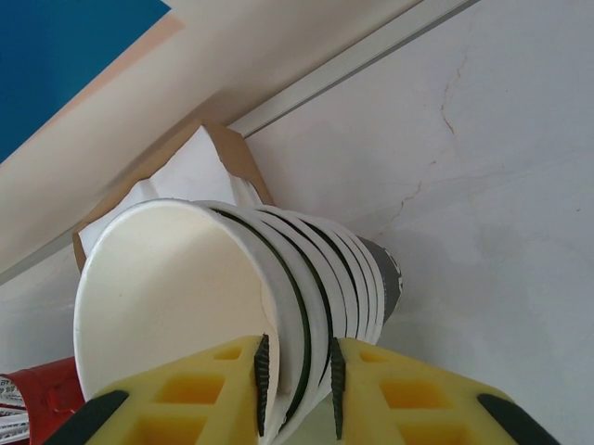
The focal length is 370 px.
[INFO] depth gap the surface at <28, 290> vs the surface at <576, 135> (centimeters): 29.7
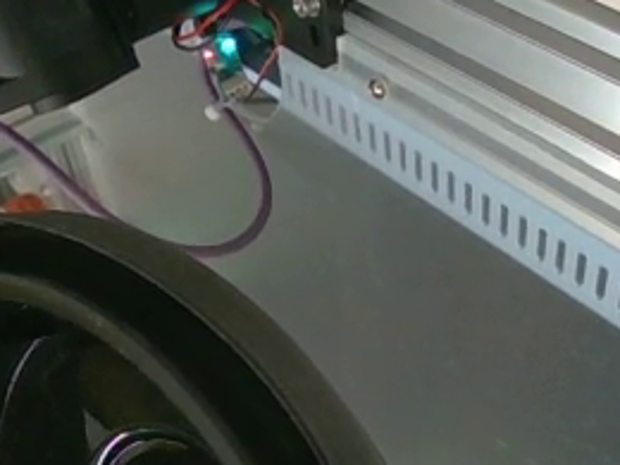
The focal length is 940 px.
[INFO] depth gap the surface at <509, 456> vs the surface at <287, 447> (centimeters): 44.4
